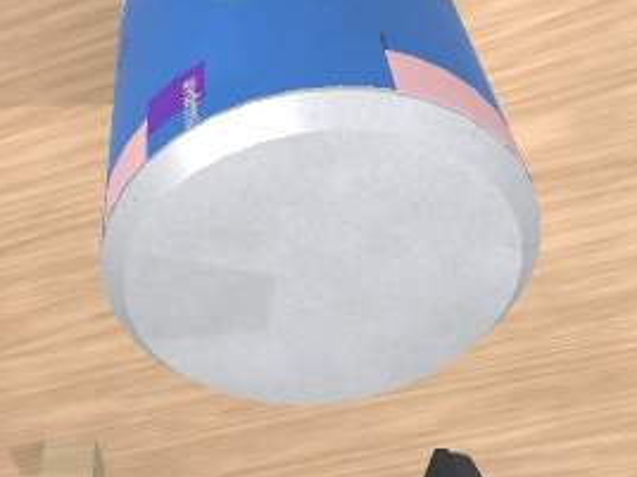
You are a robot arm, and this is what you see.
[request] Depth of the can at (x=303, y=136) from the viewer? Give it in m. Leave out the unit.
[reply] 0.133
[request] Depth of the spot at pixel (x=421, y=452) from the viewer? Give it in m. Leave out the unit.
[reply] 0.393
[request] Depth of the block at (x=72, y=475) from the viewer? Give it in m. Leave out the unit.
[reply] 0.352
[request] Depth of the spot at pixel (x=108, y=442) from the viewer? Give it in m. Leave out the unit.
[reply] 0.368
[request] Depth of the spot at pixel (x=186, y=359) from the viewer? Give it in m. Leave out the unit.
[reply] 0.165
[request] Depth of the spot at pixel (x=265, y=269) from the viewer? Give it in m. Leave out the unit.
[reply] 0.151
